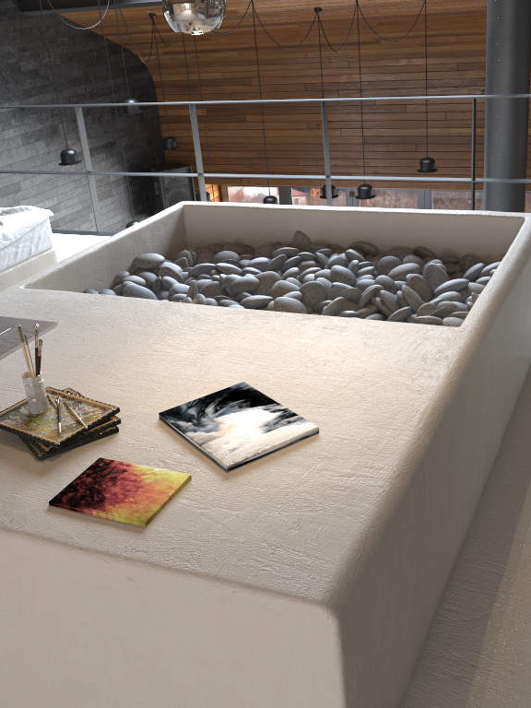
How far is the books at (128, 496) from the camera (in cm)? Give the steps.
Opposite edges: (50, 504), (190, 476)
Actual size ≈ 31.6 cm
Size in the image = sqrt((190 - 50)^2 + (504 - 476)^2) = 143 px
Focal length ≈ 820 px
Distance from the camera = focal length * actual size / size in the image = 820 * 31.6 / 143 = 181.2 cm
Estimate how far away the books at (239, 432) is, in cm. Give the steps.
Opposite edges: (159, 414), (318, 431)
Actual size ≈ 39.8 cm
Size in the image = sqrt((318 - 159)^2 + (431 - 414)^2) = 160 px
Distance from the camera = focal length * actual size / size in the image = 820 * 39.8 / 160 = 204.0 cm
